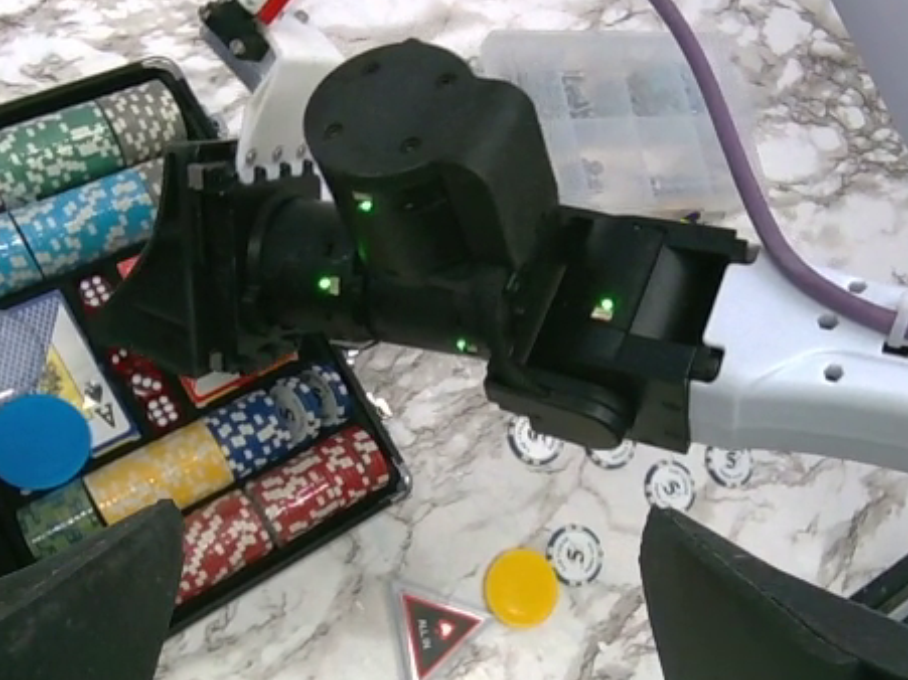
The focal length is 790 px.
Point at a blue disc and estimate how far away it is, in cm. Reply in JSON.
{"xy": [39, 437], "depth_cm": 40.4}
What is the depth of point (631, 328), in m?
0.275
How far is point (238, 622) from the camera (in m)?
0.450
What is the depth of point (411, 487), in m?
0.498
